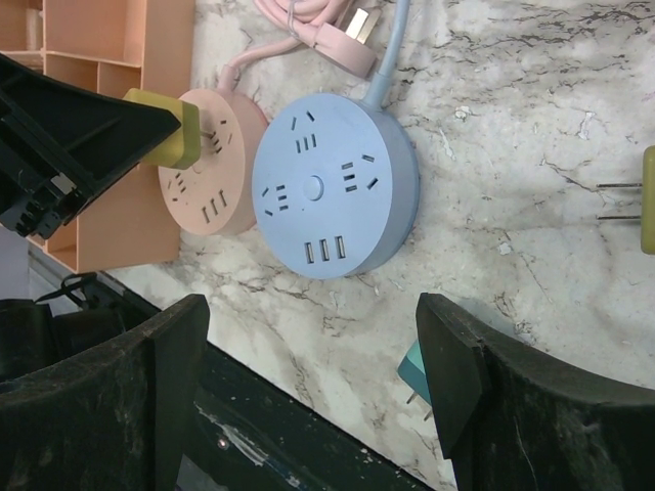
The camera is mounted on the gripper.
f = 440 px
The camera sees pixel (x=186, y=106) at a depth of 0.29 meters.
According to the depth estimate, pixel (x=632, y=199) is 0.19 meters from the camera.
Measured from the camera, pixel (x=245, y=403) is 0.37 meters away.
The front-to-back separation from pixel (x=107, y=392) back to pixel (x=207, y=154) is 0.24 meters.
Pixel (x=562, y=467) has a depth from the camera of 0.06 meters.
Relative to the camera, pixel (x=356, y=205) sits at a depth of 0.24 meters.
